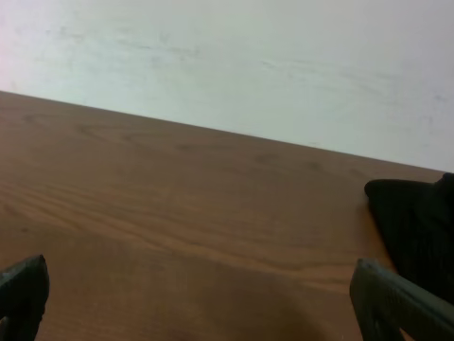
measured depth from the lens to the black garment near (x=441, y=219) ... 12.4 inches.
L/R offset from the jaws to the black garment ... 9.8 inches to the right.
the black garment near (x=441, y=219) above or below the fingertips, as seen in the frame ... Above.
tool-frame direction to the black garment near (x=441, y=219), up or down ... Down.
